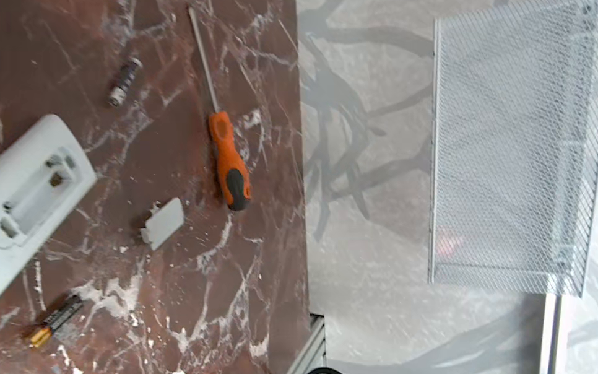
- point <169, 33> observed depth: 38.0 cm
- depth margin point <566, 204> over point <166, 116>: 29.8 cm
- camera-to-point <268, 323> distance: 58.7 cm
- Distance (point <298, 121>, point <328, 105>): 10.1 cm
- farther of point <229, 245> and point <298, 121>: point <298, 121>
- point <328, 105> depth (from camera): 78.3 cm
